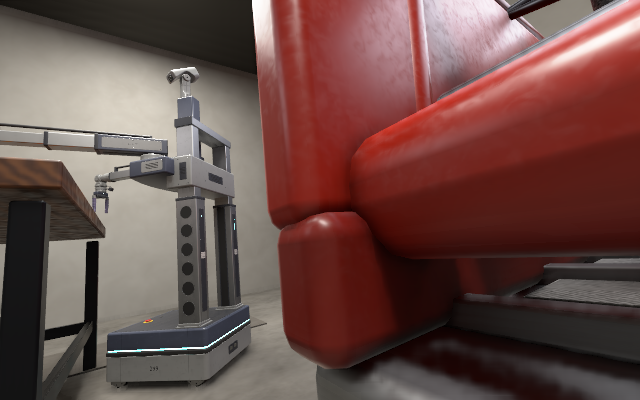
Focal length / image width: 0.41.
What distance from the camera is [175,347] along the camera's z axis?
4.332 feet

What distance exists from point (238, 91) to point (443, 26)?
4.216m

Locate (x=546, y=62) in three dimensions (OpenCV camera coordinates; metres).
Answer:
(0.225, -0.136, 0.274)

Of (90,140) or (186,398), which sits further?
(90,140)

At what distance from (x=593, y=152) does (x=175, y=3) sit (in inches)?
167.21

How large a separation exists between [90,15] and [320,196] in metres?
4.510

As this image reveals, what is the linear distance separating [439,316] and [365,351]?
0.193 meters

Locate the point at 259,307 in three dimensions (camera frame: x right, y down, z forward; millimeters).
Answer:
(-640, 1136, 2926)

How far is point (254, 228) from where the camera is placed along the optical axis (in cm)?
420.7

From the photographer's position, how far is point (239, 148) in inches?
169.83

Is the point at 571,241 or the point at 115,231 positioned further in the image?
the point at 115,231

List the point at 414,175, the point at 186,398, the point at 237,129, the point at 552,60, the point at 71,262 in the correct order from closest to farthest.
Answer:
the point at 552,60, the point at 414,175, the point at 186,398, the point at 71,262, the point at 237,129

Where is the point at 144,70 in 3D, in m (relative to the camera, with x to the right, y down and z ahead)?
(-2.381, -1.757, 3.755)

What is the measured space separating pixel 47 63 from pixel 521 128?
15.350 ft

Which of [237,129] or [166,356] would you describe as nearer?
[166,356]

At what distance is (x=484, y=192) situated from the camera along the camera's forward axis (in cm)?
31.2

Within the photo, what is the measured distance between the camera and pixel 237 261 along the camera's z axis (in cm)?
177.4

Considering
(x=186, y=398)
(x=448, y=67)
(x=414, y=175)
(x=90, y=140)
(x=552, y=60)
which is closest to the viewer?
(x=552, y=60)

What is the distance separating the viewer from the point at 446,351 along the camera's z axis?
1.494 feet

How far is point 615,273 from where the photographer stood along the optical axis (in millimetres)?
713

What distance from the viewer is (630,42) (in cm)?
22.3

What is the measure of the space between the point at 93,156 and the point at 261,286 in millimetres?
2680

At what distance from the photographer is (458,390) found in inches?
13.45
